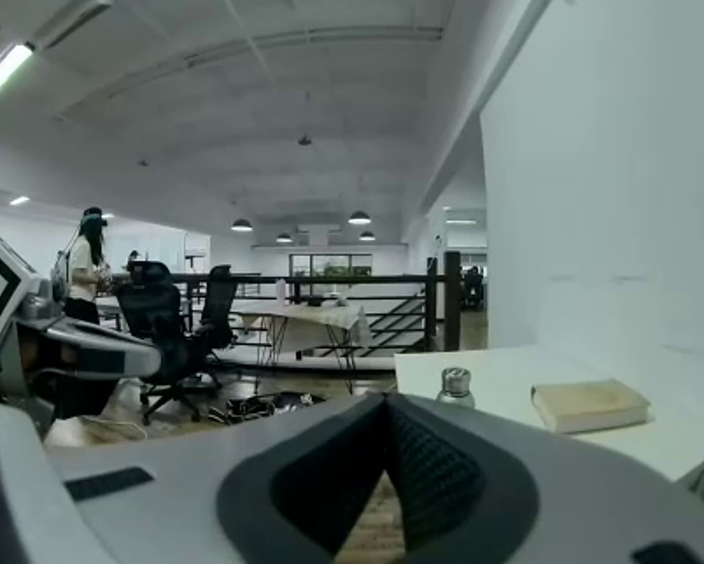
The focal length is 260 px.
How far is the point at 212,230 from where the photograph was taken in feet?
17.920

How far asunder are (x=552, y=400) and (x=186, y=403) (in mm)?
2356

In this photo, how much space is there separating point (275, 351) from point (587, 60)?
3.123 metres

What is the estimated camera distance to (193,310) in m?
3.126

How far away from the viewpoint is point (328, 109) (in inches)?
146.06

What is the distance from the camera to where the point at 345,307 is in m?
2.534

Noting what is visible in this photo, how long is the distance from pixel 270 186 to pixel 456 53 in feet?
14.953

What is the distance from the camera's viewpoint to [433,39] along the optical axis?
1.982 m

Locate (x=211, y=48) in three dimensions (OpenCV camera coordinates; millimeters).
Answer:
(-1594, -2427, 2091)

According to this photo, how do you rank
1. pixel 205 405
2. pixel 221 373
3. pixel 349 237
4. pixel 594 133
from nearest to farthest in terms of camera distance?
pixel 594 133 → pixel 205 405 → pixel 221 373 → pixel 349 237

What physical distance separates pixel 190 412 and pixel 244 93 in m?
3.999

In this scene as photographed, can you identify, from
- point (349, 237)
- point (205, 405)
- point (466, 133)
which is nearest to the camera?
point (466, 133)

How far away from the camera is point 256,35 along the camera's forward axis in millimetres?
2013

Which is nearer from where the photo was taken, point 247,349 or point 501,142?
point 501,142

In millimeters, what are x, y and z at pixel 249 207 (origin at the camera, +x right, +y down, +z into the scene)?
(-2233, -1572, 5471)

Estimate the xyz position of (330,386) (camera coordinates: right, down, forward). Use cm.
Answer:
(-22.5, 101.5, 251.9)

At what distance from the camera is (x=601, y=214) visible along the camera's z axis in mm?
567

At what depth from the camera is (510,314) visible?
47.92 inches

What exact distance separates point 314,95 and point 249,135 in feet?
5.652

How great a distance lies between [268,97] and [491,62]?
345.4 cm

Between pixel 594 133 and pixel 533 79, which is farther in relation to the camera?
pixel 533 79

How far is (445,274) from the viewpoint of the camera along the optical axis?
8.767ft
